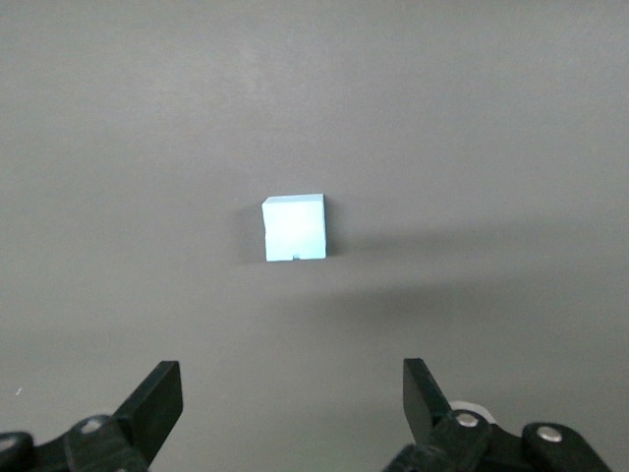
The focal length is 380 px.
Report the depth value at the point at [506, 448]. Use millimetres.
100 mm.
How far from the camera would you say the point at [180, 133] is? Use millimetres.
417 mm.
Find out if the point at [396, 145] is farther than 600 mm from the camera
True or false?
False.
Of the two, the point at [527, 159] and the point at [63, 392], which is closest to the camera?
The point at [527, 159].
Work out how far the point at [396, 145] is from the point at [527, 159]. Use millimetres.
146 mm.
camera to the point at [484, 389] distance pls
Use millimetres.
479 mm.
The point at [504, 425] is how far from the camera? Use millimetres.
490 mm.
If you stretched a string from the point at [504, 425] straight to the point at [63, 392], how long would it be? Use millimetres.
572 mm.
